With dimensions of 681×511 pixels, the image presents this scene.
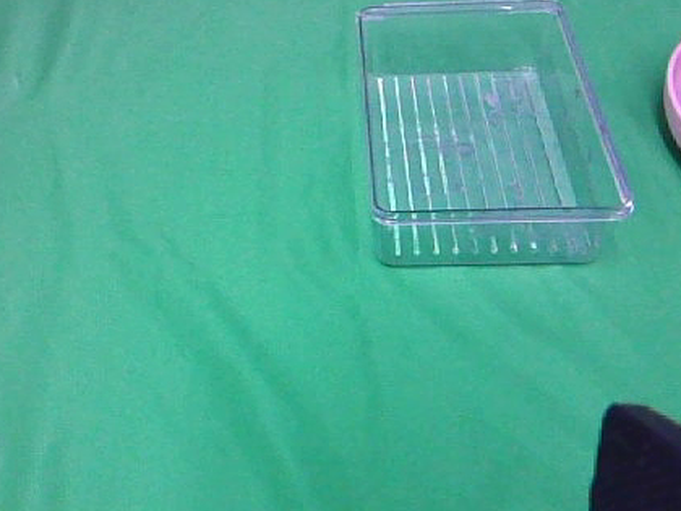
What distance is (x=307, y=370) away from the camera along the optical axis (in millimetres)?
413

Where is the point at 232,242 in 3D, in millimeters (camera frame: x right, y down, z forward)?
(-63, -8, 467)

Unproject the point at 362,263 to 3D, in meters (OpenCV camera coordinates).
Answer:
(0.012, 0.005, 0.459)

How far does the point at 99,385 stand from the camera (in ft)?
1.325

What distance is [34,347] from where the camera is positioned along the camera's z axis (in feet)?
1.369

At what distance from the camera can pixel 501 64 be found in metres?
0.571

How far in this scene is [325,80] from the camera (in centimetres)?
56.5

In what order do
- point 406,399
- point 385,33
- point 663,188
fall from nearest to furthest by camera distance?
point 406,399, point 663,188, point 385,33

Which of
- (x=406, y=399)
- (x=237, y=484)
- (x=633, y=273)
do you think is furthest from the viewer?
(x=633, y=273)

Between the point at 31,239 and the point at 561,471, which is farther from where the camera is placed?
the point at 31,239

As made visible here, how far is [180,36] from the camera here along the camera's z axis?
23.53 inches

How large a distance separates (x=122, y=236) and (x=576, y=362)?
0.861 ft

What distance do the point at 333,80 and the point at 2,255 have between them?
0.253 meters

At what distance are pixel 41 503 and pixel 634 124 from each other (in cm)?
42.2

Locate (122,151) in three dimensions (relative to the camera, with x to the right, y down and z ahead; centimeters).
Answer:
(-14.3, -6.8, 51.5)

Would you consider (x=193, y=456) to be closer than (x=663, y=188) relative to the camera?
Yes

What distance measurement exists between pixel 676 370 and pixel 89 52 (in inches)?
17.39

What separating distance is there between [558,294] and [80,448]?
0.264m

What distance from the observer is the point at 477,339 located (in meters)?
0.428

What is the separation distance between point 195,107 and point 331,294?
0.185 meters

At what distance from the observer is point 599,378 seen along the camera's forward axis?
1.363ft

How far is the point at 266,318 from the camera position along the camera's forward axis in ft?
1.419
